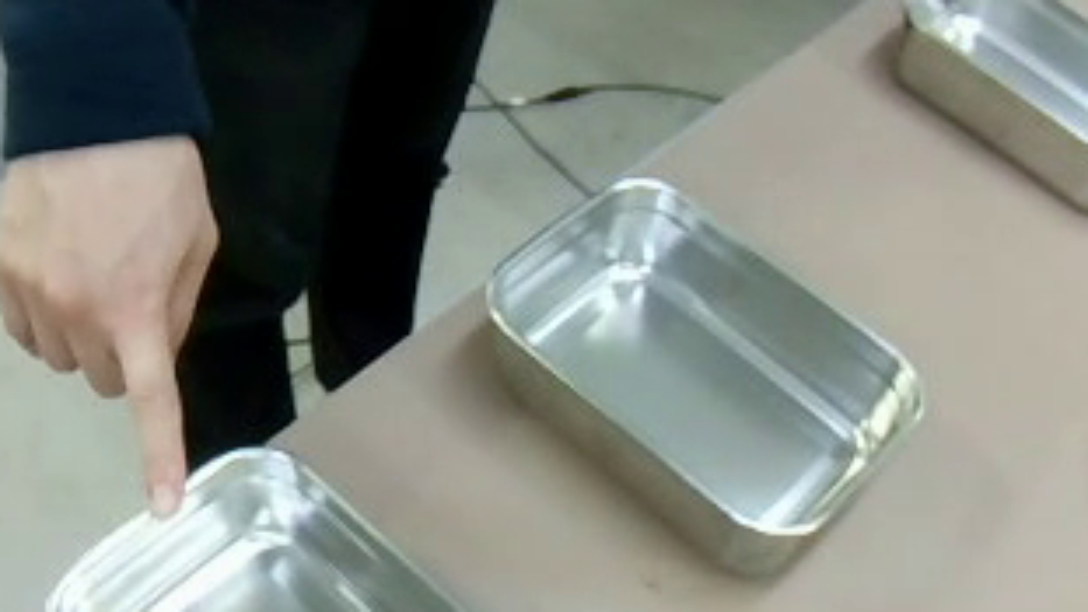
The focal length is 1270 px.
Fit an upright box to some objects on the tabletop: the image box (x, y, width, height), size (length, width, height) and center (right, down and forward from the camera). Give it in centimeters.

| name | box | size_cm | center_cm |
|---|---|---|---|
| silver metal tray | [490, 182, 434, 392] | [18.3, 14.0, 5.3] | [6.7, 3.3, 58.6] |

